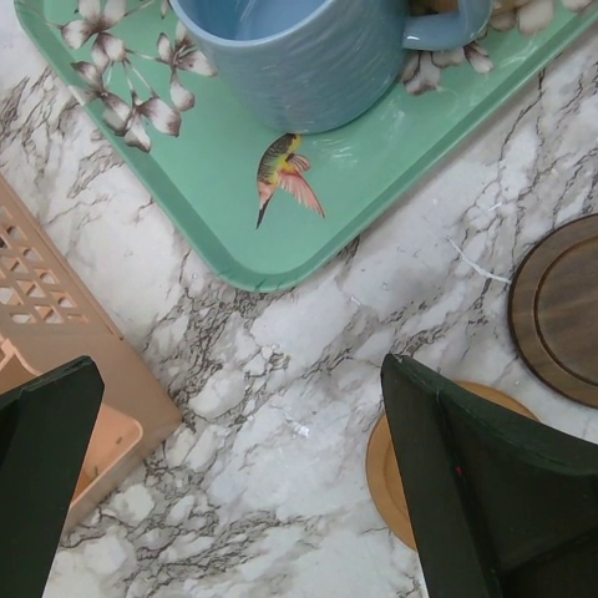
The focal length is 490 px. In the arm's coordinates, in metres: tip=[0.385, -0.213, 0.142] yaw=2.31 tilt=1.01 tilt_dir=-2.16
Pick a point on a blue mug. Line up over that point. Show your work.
Blue mug: at (307, 62)
Spot straight below the gripper: (332, 358)
Gap right in the picture ≈ 0.009 m (measured in the arm's xy plane; from this camera angle, the point appears left of the landing spot)
Gap up in the picture ≈ 0.124 m
Picture right, in the arm's axes = (cos(yaw), sin(yaw)) = (cos(2.31), sin(2.31)) = (-0.674, 0.739)
Picture up, in the arm's axes = (-sin(yaw), cos(yaw)) = (-0.739, -0.674)
Move = gap right · picture right + gap up · picture up = 0.009 · (-0.674, 0.739) + 0.124 · (-0.739, -0.674) = (-0.098, -0.077) m
Target = tip + move = (0.385, -0.213) + (-0.098, -0.077) = (0.287, -0.290) m
Length of the move = √((-0.098)² + (-0.077)²) = 0.125 m
Already lined up (within 0.02 m)? 0.125 ≥ 0.02, so no
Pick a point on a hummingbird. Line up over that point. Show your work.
Hummingbird: at (282, 167)
Spot straight below the gripper: (332, 358)
Gap right in the picture ≈ -0.025 m
Gap up in the picture ≈ 0.108 m
Picture right, in the arm's axes = (cos(yaw), sin(yaw)) = (cos(2.31), sin(2.31)) = (-0.674, 0.739)
Picture up, in the arm's axes = (-sin(yaw), cos(yaw)) = (-0.739, -0.674)
Move = gap right · picture right + gap up · picture up = -0.025 · (-0.674, 0.739) + 0.108 · (-0.739, -0.674) = (-0.063, -0.091) m
Target = tip + move = (0.385, -0.213) + (-0.063, -0.091) = (0.322, -0.304) m
Length of the move = √((-0.063)² + (-0.091)²) = 0.111 m
Already lined up (within 0.02 m)? 0.111 ≥ 0.02, so no
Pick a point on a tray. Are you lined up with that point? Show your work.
Tray: at (199, 165)
Spot straight below the gripper: (332, 358)
Gap right in the picture ≈ -0.076 m
Gap up in the picture ≈ 0.117 m
Picture right, in the arm's axes = (cos(yaw), sin(yaw)) = (cos(2.31), sin(2.31)) = (-0.674, 0.739)
Picture up, in the arm's axes = (-sin(yaw), cos(yaw)) = (-0.739, -0.674)
Move = gap right · picture right + gap up · picture up = -0.076 · (-0.674, 0.739) + 0.117 · (-0.739, -0.674) = (-0.035, -0.135) m
Target = tip + move = (0.385, -0.213) + (-0.035, -0.135) = (0.350, -0.348) m
Length of the move = √((-0.035)² + (-0.135)²) = 0.139 m
Lined up (within 0.02 m)? 0.139 ≥ 0.02, so no
